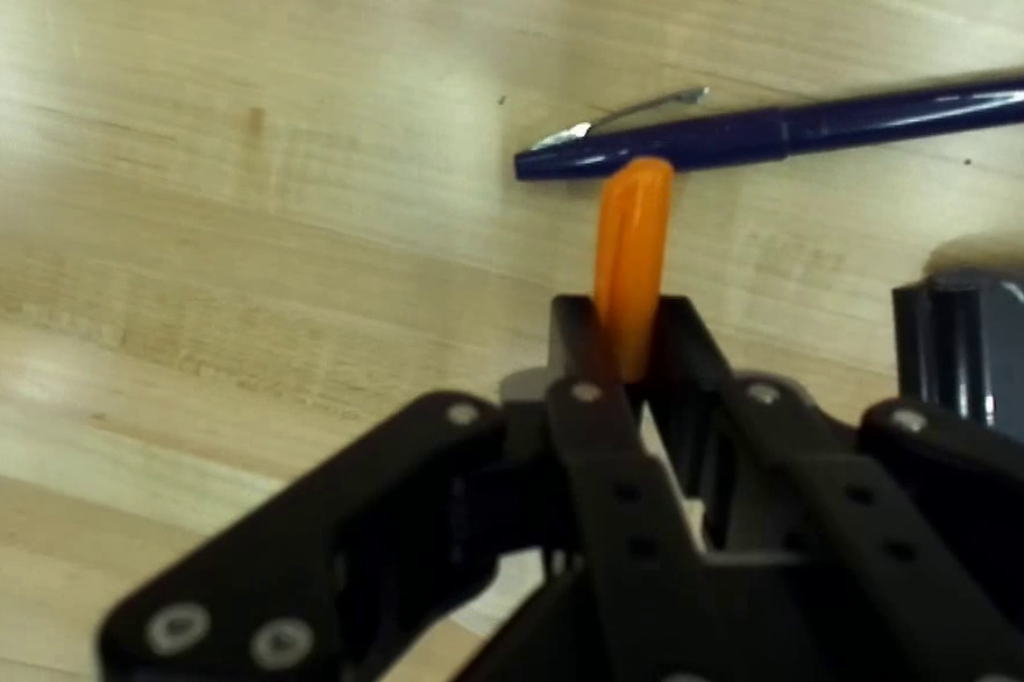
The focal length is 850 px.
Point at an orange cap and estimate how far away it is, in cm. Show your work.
Position in the image: (637, 191)
Edges: (596, 264), (661, 272)
Apparent size = √((661 − 596)² + (272 − 264)²) = 65 px
Real size ≈ 1.1 cm
Distance = focal length × real size / apparent size = 850 × 1.1 / 65 = 14.4 cm
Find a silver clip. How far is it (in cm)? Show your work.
Position in the image: (692, 96)
Edges: (536, 142), (709, 90)
Apparent size = √((709 − 536)² + (142 − 90)²) = 181 px
Real size ≈ 4.0 cm
Distance = focal length × real size / apparent size = 850 × 4.0 / 181 = 18.8 cm
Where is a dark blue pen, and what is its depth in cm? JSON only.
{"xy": [749, 136], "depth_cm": 18.4}
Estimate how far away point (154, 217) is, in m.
0.22
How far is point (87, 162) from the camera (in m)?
0.22
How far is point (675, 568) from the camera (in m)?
0.08
